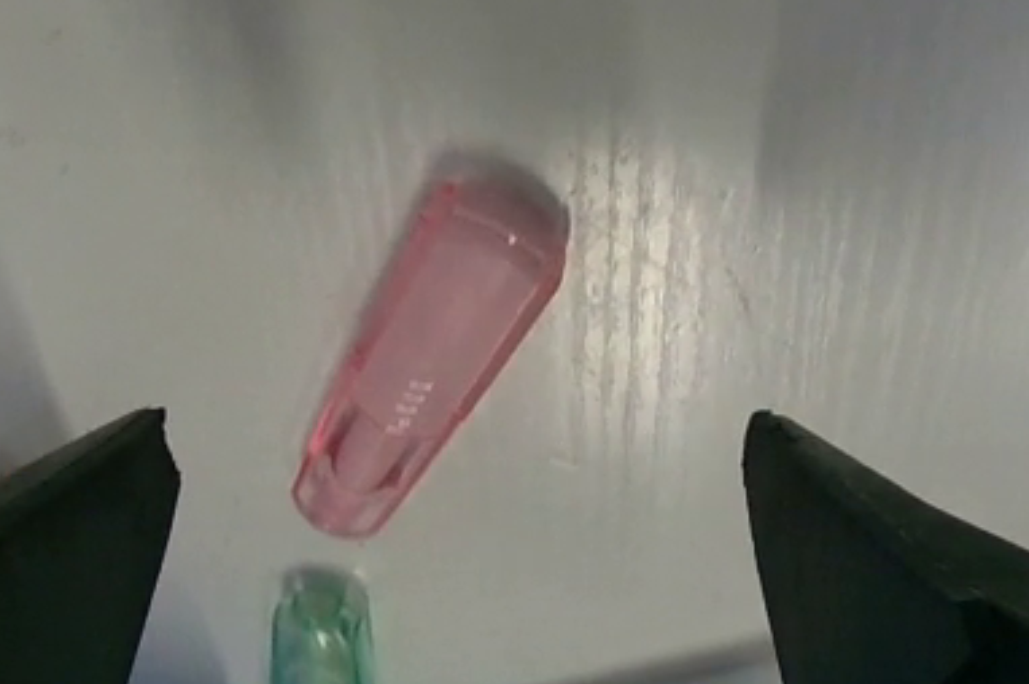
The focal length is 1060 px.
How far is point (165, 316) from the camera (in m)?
0.210
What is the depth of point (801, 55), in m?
0.165
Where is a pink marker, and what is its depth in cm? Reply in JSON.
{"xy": [470, 281], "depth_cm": 18.1}
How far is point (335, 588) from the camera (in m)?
0.242
